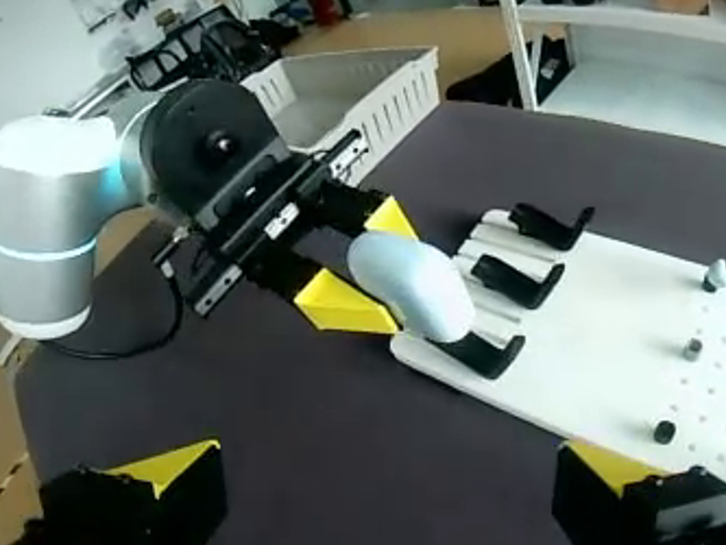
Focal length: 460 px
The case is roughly 2.8 centimetres across.
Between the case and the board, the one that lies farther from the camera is the board.
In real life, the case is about 5.6 centimetres long.
